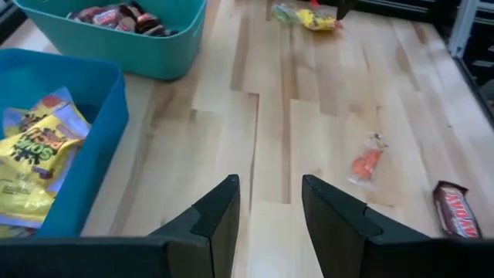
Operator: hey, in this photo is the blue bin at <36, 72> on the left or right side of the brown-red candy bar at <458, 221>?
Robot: left
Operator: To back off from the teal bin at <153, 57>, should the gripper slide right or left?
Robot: right
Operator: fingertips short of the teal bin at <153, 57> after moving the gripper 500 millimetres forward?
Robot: no
